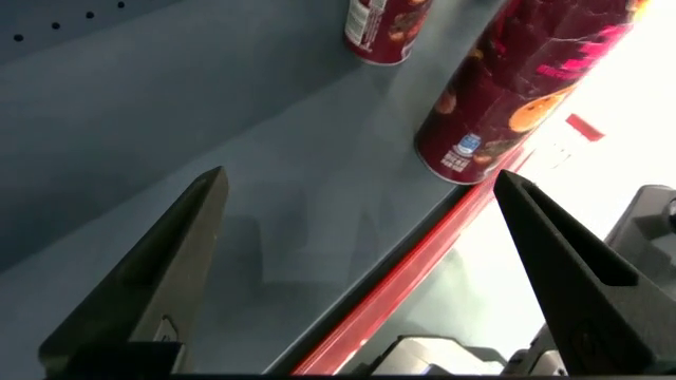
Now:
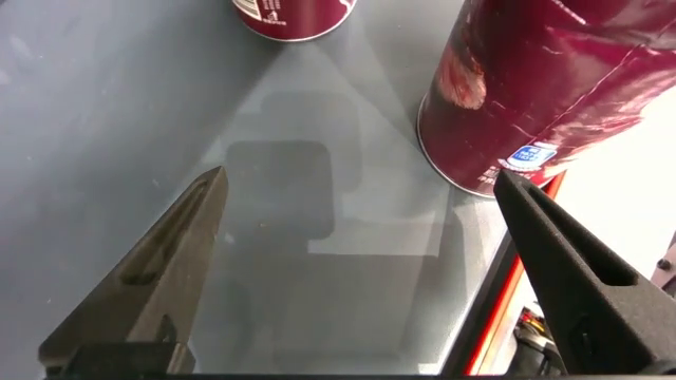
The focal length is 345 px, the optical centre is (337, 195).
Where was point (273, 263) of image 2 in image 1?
[336, 142]
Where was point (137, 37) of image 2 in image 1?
[284, 18]
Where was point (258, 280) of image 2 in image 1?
[326, 147]
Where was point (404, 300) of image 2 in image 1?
[402, 181]
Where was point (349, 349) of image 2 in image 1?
[367, 192]
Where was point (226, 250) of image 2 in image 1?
[311, 129]
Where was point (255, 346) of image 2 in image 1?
[316, 175]
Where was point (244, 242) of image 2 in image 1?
[322, 128]
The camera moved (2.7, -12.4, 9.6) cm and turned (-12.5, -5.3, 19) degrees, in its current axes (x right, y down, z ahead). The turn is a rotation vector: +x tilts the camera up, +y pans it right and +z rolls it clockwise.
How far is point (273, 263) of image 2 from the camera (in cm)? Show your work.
Match in image 1: (336, 142)
Lens distortion: small
With the camera's turn undone = (336, 142) rotated by (12.5, 5.3, -19) degrees = (337, 60)
Disparity in y = 60 - 263 = -203 px
Pixels from centre = 60 - 195 = -135 px
Depth = (focal length · move down - pixels from centre · move ahead) / disparity = (345 · (-12.4) - (-135) · 9.6) / (-203) = (-4278 - (-1296)) / (-203) = -2982 / (-203) = 14.7 cm
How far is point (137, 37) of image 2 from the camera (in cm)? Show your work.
Match in image 1: (284, 18)
Lens distortion: small
With the camera's turn undone = (284, 18) rotated by (12.5, 5.3, -19) degrees = (236, -58)
Disparity in x = 236 - 137 = 99 px
Pixels from centre = 236 - 337 = -101 px
Depth = (focal length · move right - pixels from centre · move ahead) / disparity = (345 · 2.7 - (-101) · 9.6) / 99 = (931.5 - (-969.6)) / 99 = 1901.1 / 99 = 19.2 cm
